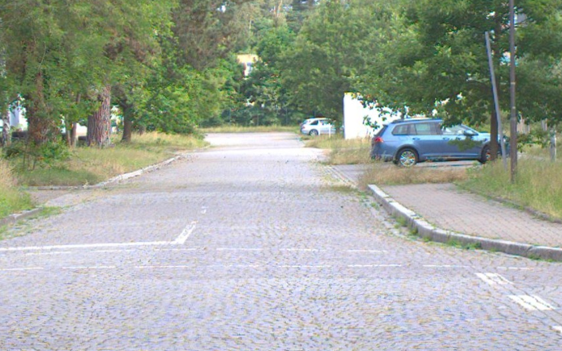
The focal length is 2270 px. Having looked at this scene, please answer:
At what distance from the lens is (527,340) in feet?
46.5

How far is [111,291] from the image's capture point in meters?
18.6

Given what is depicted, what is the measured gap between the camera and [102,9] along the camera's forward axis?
162 feet

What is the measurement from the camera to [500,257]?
940 inches

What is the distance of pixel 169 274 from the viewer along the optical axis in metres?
20.7

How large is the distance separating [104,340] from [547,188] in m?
19.1

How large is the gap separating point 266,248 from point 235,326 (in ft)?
30.9

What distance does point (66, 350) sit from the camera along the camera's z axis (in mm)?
14037

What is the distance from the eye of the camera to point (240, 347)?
14.1 meters

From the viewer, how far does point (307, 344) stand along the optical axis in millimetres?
14259

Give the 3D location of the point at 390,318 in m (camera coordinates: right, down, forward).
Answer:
(0.77, 1.00, 16.08)

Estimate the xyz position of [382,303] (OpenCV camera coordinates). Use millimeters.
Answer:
(784, 982, 17540)

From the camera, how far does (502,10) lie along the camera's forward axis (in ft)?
160

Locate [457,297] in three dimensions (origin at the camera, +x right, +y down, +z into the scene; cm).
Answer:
(139, 96, 1795)

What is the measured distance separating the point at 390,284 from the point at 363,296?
4.97 feet
